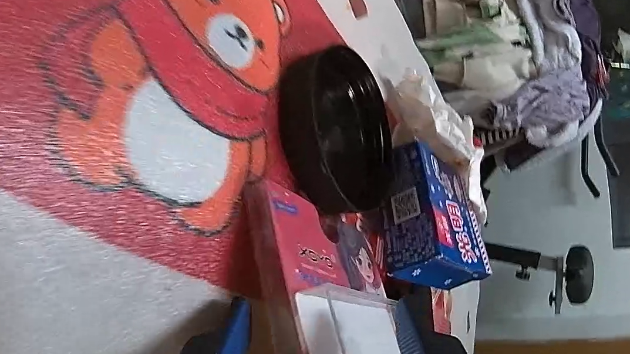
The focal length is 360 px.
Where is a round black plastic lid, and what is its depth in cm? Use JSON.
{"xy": [334, 129], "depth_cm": 19.8}
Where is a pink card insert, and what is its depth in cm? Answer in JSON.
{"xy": [310, 242], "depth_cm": 14.9}
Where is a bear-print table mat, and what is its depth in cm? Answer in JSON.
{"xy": [30, 172], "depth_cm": 7.4}
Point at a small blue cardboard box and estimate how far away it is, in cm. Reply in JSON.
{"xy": [434, 223], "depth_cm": 20.2}
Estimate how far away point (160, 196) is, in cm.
11.2
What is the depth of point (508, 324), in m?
1.266
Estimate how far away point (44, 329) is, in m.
0.073
